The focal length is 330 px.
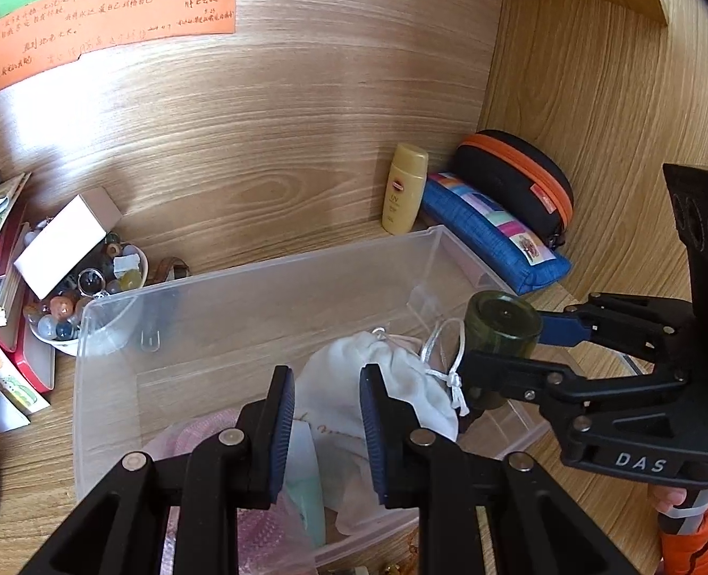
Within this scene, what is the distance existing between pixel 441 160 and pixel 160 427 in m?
0.416

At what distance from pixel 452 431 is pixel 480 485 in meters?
0.052

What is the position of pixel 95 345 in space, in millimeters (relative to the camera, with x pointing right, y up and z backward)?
(-146, -33, -141)

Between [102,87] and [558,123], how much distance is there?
44.0cm

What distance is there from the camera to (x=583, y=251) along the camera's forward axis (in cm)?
31.5

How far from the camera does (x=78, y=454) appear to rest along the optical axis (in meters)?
0.086

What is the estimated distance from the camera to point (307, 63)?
23.2 cm

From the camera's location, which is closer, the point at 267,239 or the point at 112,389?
the point at 112,389

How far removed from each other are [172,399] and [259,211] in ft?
0.627

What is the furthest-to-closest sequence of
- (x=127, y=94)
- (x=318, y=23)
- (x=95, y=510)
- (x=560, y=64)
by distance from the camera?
(x=560, y=64), (x=318, y=23), (x=127, y=94), (x=95, y=510)

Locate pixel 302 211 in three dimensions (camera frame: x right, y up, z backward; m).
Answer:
(-0.053, 0.079, -0.331)

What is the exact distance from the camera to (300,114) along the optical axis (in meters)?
0.262

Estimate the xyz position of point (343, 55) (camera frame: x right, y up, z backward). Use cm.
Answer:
(-0.5, 21.1, -24.3)

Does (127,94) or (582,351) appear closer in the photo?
(127,94)

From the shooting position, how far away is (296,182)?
305 millimetres

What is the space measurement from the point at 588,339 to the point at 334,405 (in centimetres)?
14.1

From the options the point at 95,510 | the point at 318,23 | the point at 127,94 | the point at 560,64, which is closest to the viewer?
the point at 95,510

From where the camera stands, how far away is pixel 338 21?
0.711 ft

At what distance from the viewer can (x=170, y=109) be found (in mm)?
195

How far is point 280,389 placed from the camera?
10.1 centimetres

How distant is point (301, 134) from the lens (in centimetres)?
27.6

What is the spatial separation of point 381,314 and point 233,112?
0.690ft

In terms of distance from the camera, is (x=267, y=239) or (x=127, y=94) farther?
(x=267, y=239)
